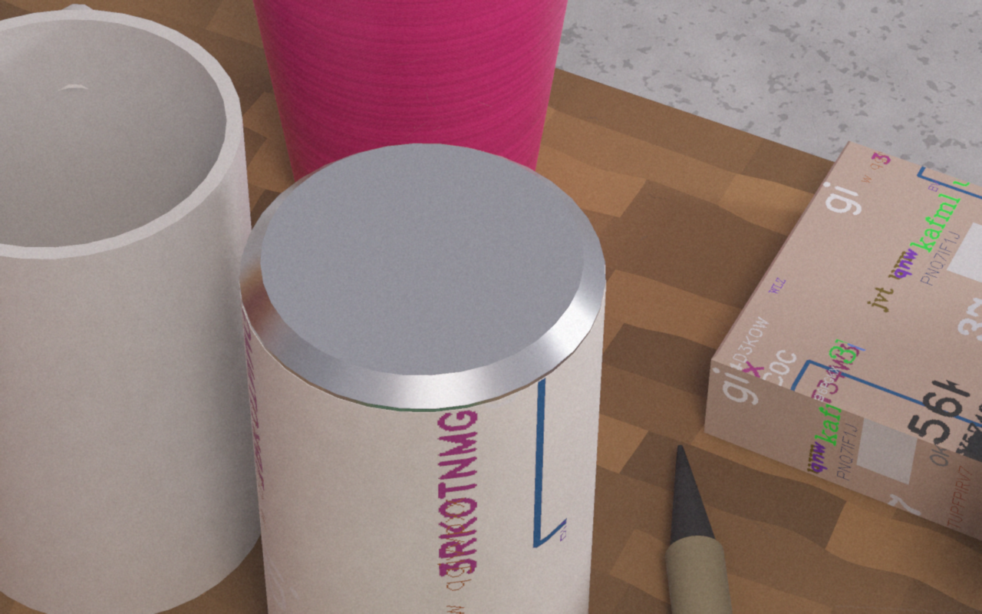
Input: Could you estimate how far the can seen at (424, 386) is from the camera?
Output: In camera coordinates, the can seen at (424, 386) has a depth of 46.5 centimeters.
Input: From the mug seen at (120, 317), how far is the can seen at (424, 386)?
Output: The 3D distance between the mug seen at (120, 317) and the can seen at (424, 386) comes to 7.7 centimeters.
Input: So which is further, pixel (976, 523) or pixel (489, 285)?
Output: Checking pixel (976, 523) against pixel (489, 285), the farther from the camera turns out to be pixel (976, 523).
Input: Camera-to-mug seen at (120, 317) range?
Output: The camera sees the mug seen at (120, 317) at a depth of 51.4 centimeters.
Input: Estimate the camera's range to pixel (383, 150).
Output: Pixel (383, 150) has a depth from the camera of 50.3 centimeters.
